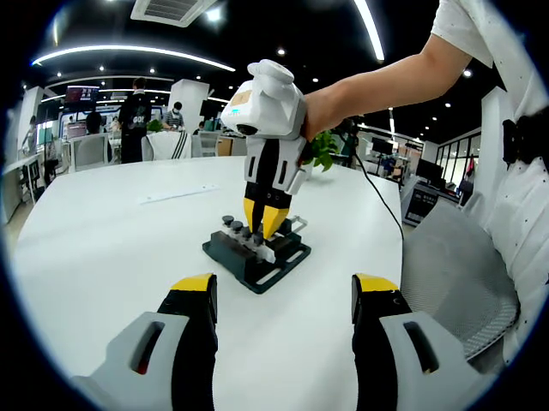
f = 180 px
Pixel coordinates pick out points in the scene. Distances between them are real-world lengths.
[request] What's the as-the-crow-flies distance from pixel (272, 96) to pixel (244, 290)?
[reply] 23.2 cm
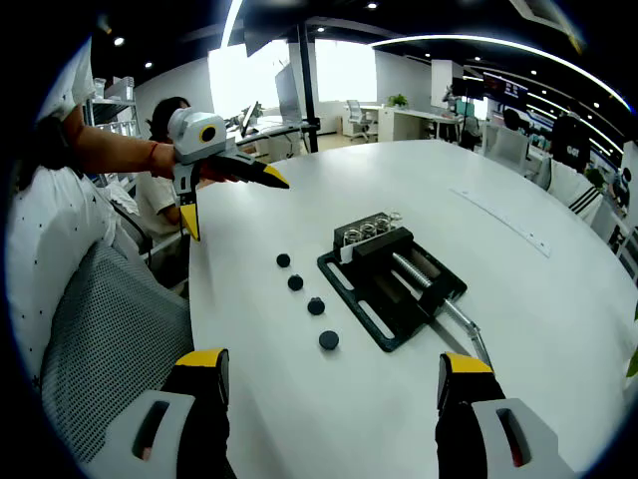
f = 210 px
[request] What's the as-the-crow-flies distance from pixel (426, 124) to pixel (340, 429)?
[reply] 477.0 cm
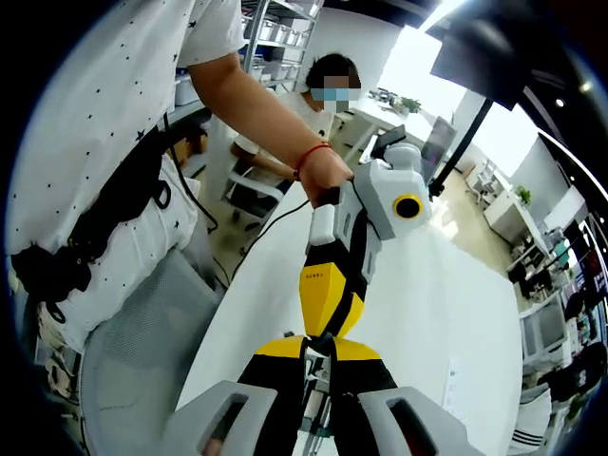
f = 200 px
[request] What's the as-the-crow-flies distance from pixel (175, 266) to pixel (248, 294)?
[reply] 16.4 cm
